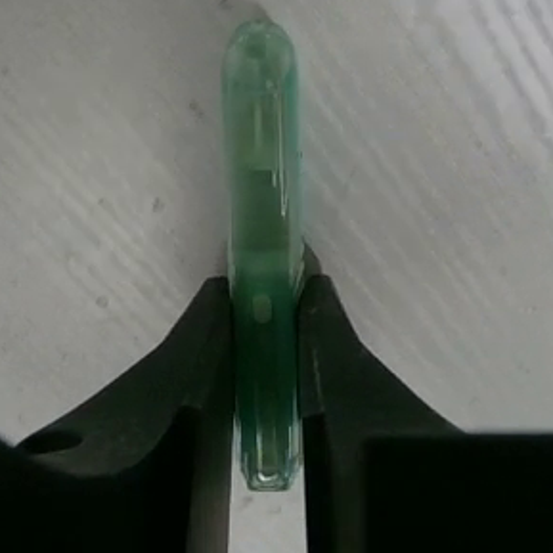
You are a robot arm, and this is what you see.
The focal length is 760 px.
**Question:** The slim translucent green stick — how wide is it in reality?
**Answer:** 1.3 centimetres.

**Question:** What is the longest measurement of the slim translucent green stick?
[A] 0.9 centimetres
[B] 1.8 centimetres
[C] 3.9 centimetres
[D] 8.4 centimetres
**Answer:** D

